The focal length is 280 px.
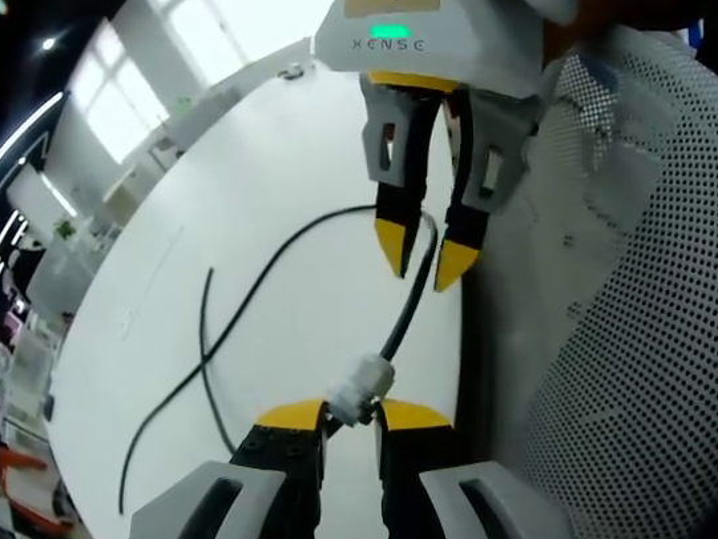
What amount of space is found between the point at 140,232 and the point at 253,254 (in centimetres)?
63.2

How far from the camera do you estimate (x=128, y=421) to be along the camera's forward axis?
0.275m

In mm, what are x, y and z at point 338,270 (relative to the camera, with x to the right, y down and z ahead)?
(-23, 1, 312)

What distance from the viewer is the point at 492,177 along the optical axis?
0.117 meters

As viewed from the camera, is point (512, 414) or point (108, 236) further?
point (108, 236)

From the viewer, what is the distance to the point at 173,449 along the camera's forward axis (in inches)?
9.15

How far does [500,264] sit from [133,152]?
401.7 cm

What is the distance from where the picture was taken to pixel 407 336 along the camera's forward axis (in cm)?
24.0

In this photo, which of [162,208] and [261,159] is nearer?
[261,159]

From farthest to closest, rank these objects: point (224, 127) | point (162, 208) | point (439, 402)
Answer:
point (224, 127) > point (162, 208) > point (439, 402)

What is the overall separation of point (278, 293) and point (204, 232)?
11.26 inches

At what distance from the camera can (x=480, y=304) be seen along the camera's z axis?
23.8 centimetres

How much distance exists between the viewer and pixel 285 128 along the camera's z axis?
0.683m

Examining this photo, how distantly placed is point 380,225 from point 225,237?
37.0 centimetres

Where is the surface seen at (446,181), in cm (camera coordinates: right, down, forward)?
(11.4, -11.4, 34.3)

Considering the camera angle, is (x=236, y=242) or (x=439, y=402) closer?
(x=439, y=402)

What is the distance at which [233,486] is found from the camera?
48 millimetres

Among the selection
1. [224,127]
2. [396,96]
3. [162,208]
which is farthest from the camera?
[224,127]

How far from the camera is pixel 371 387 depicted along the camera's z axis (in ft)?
0.354

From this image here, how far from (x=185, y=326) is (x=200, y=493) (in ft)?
1.233

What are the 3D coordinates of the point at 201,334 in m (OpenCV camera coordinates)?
(-0.208, 0.086, 0.324)

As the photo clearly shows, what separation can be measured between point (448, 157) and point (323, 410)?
377 millimetres

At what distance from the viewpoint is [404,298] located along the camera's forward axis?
0.264 meters
